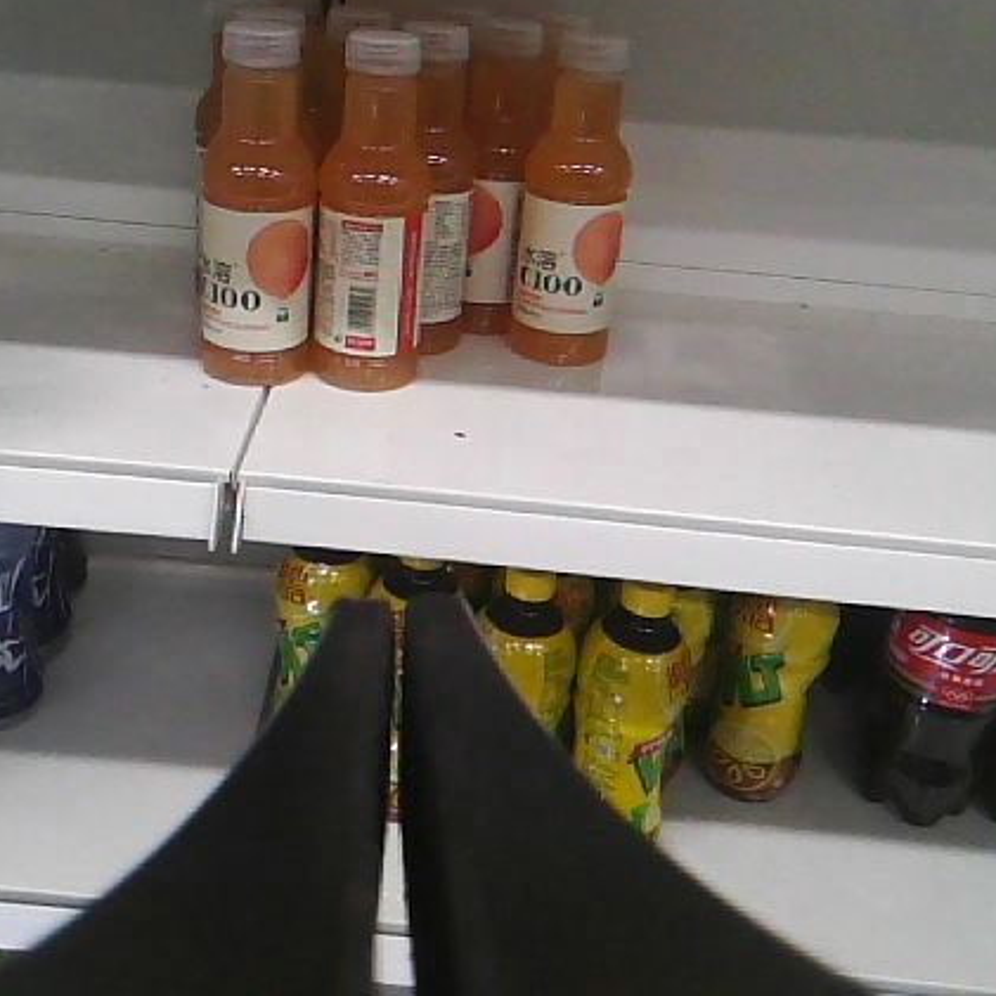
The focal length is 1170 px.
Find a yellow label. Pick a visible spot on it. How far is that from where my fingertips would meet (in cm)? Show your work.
Where the fingertips would meet: pixel (391, 684), depth: about 12.0 cm
Yellow label: pixel (630, 694), depth: about 69.2 cm
Ahead = object depth - fingertip depth = 69.2 - 12.0 = 57.2 cm
Right of the fingertips: about 14.1 cm
Down from the fingertips: about 14.8 cm
Distance = sqrt(ahead^2 + right^2 + down^2) = sqrt(57.2^2 + 14.1^2 + 14.8^2) = 60.7 cm
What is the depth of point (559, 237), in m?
0.71
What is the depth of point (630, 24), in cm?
81.1
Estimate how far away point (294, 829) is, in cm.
7.5
